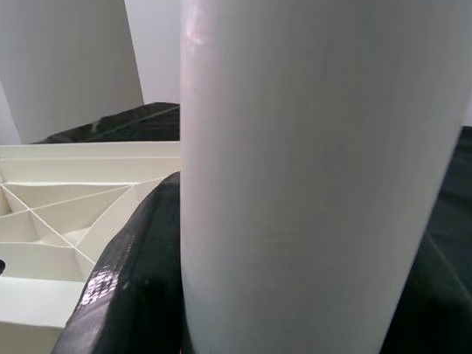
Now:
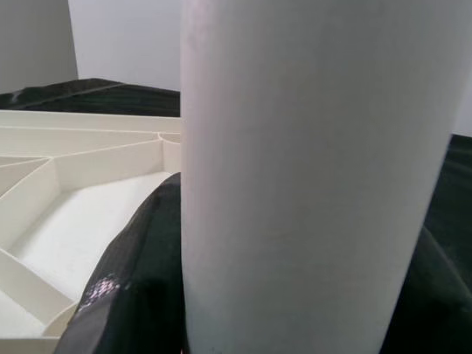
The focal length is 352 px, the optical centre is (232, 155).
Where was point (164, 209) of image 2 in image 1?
on the gripper
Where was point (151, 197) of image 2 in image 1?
on the gripper
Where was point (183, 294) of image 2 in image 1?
on the gripper
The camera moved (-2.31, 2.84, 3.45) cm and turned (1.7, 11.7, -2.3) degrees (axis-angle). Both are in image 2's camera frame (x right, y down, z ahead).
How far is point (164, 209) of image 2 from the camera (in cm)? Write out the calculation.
Same point in image 1: it moves with the camera, so can't triangulate
Estimated depth ~ 6.8 cm
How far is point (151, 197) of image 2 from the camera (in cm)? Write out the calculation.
Same point in image 1: it moves with the camera, so can't triangulate
Estimated depth ~ 7.2 cm
